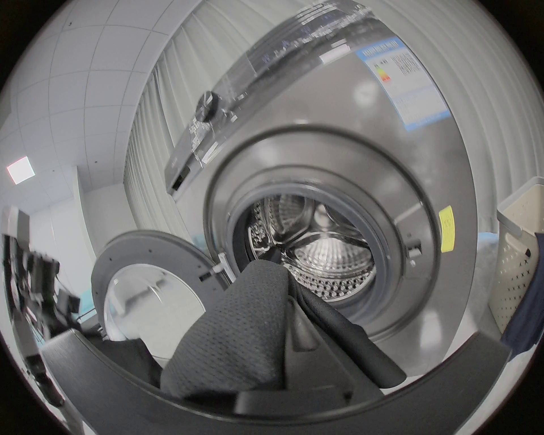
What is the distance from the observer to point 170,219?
1.575 metres

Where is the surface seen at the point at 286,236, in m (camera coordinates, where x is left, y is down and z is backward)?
(-0.057, 0.082, -0.612)

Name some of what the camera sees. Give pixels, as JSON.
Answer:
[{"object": "black garment", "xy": [238, 334]}]

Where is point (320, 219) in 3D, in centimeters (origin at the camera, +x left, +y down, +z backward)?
(-16.9, 0.7, -50.1)

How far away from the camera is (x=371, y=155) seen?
14.1 cm

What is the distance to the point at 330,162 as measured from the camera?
0.171 m

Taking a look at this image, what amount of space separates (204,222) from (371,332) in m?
0.441

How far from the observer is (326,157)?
17.1cm

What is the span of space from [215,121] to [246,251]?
0.305m

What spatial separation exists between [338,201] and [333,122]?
9.6 cm

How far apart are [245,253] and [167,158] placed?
4.917 ft

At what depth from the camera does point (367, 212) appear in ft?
0.539

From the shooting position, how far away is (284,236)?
61.6 centimetres

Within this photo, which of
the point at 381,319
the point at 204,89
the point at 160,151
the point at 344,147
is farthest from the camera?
the point at 160,151

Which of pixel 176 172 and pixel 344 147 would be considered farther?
pixel 176 172

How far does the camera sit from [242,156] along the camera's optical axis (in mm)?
233

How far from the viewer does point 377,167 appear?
143 millimetres

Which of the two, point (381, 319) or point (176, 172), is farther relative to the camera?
point (176, 172)
